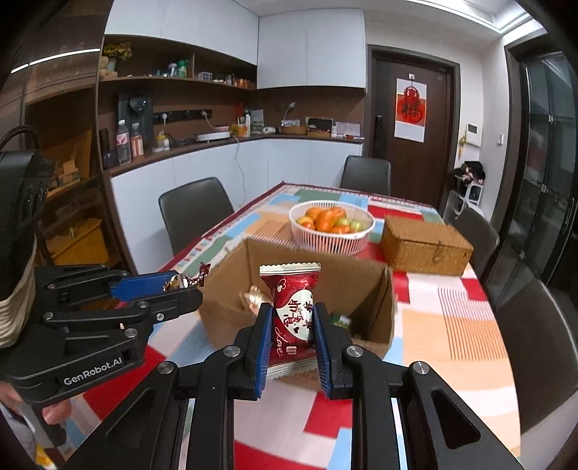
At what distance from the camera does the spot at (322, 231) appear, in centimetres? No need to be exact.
58 cm
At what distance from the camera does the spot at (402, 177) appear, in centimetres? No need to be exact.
215 cm
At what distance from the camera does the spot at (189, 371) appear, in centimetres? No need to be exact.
7 cm
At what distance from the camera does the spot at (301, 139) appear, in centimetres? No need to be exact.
187 cm
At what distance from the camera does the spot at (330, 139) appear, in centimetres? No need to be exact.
179 cm
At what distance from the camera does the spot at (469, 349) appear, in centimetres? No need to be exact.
31 cm
